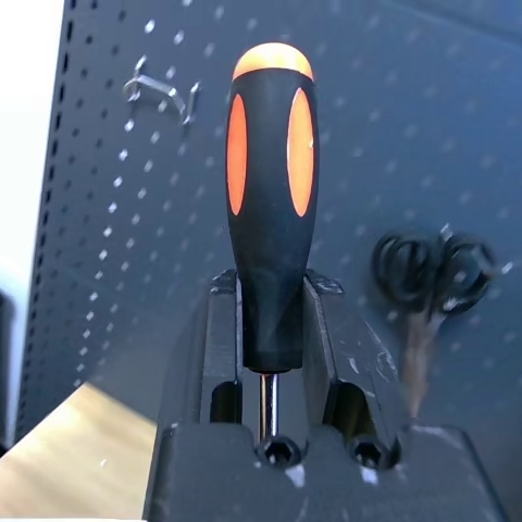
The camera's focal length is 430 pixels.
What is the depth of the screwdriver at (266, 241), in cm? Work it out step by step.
True size ~ 2.2 cm
Edges: (232, 241), (310, 241)
Size in pixels = 310 - 232 = 78 px
Depth = focal length * true size / size in pixels = 430 * 2.2 / 78 = 12.1 cm
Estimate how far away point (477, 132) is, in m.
0.256
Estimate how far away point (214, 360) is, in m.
0.086
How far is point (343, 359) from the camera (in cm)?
8.6
